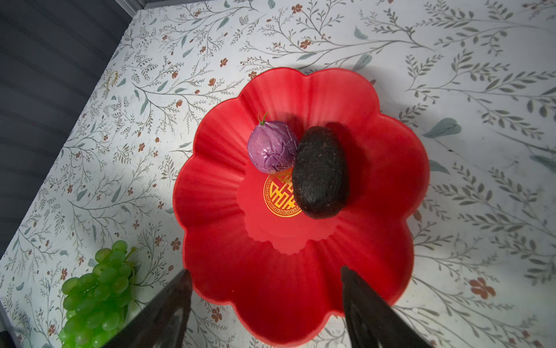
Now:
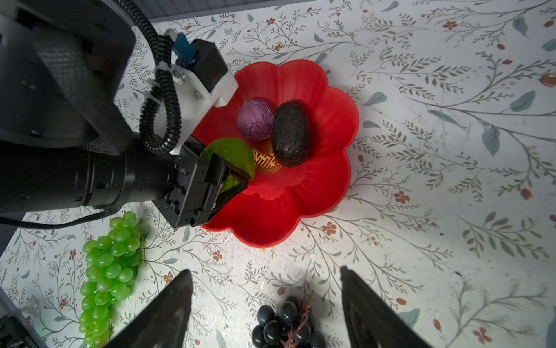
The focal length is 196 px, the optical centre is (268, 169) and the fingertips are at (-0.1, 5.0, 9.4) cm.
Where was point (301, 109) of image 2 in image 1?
[337, 140]
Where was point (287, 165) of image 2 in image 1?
[313, 217]
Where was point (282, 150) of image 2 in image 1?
[307, 200]
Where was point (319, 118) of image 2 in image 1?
[363, 150]
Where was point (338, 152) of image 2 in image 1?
[393, 217]
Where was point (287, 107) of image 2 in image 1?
[318, 137]
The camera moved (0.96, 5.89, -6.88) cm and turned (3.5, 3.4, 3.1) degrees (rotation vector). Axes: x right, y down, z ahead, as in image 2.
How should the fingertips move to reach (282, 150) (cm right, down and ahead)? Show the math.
In image 1: (307, 200)
Lens distortion: small
With the camera's turn undone = (307, 200) rotated by (-3.5, -3.4, -3.1) degrees = (297, 210)
Shift in y = 210 - 150 = 60 px
Pixels from centre = 210 - 169 = 41 px
Depth = (focal length * move down - pixels from centre * move ahead) / shift = (196 * 5.89 - 41 * (-6.88)) / 60 = (1154.44 - (-282.08)) / 60 = 1436.52 / 60 = 23.9 cm
Right of the camera = (x - centre x) * depth / focal length = (282 - 268) * 23.9 / 196 = 1.7 cm
Down from the camera = (y - centre y) * depth / focal length = (150 - 169) * 23.9 / 196 = -2.3 cm
From the fingertips = (right, down, depth) - fingertips = (1.7, -2.3, 23.9) - (-0.1, 5.0, 9.4) = (1.8, -7.3, 14.5) cm
Between the fingers? no
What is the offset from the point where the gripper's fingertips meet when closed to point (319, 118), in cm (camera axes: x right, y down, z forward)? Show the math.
In image 1: (363, 150)
Lens distortion: small
With the camera's turn undone = (363, 150) rotated by (-3.5, -3.4, -3.1) degrees = (348, 158)
Shift in y = 158 - 118 = 40 px
Pixels from centre = 158 - 169 = -11 px
Depth = (focal length * move down - pixels from centre * move ahead) / shift = (196 * 5.89 - (-11) * (-6.88)) / 40 = (1154.44 - 75.68) / 40 = 1078.76 / 40 = 27.0 cm
Right of the camera: about 7.1 cm
Down from the camera: about -6.6 cm
From the fingertips = (right, down, depth) - fingertips = (7.1, -6.6, 27.0) - (-0.1, 5.0, 9.4) = (7.2, -11.6, 17.6) cm
Between the fingers? no
